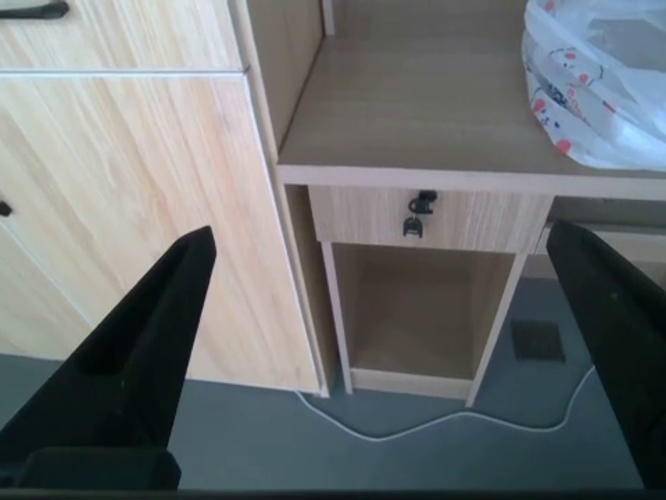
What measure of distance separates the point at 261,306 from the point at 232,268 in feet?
0.31

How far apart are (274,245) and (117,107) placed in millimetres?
246

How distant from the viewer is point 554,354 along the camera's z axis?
1049mm

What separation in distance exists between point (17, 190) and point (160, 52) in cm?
32.9

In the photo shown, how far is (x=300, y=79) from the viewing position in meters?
0.61

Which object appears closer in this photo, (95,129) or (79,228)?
(95,129)

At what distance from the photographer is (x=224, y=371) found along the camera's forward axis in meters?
0.94

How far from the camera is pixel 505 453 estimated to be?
36.89 inches

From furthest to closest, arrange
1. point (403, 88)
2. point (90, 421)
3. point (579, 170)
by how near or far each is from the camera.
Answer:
1. point (403, 88)
2. point (579, 170)
3. point (90, 421)

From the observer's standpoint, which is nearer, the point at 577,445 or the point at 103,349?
the point at 103,349

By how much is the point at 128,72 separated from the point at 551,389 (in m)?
1.00

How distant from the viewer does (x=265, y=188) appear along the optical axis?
55.1 centimetres

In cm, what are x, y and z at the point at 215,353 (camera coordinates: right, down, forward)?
(-22.3, 19.9, 88.4)

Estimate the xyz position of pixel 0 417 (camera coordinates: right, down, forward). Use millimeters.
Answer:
(-725, 366, 1010)

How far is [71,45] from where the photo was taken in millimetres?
450

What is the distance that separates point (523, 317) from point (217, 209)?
838mm

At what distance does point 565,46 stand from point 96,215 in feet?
2.00

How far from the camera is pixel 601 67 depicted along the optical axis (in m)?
0.44

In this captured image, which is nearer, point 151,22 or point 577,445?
point 151,22

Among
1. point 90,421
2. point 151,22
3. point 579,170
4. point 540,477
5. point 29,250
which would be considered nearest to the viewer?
point 90,421

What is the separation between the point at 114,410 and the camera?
0.260 feet

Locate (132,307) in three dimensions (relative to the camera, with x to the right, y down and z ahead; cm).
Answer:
(-4.3, 1.3, 10.0)

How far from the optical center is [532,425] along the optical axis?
96.3 cm
